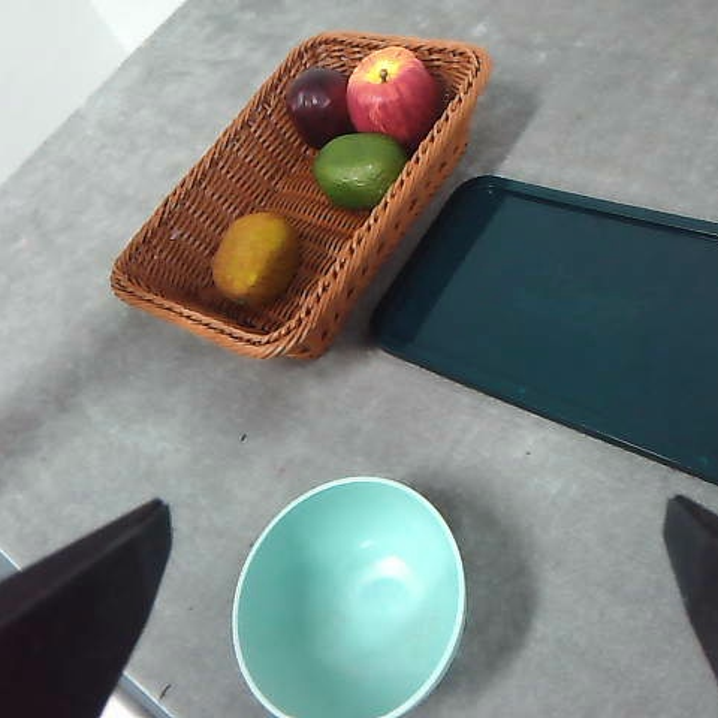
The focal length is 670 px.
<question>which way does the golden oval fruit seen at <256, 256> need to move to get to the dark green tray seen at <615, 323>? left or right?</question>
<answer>Right</answer>
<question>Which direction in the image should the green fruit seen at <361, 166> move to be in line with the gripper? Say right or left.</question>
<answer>Right</answer>
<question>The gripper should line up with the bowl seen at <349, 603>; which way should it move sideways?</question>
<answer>Left</answer>
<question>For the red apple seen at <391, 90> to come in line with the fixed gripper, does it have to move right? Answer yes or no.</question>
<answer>Yes</answer>
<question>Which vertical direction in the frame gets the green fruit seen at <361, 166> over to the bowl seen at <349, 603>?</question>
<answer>Down</answer>
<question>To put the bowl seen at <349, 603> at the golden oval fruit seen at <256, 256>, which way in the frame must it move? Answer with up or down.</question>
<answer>Up</answer>
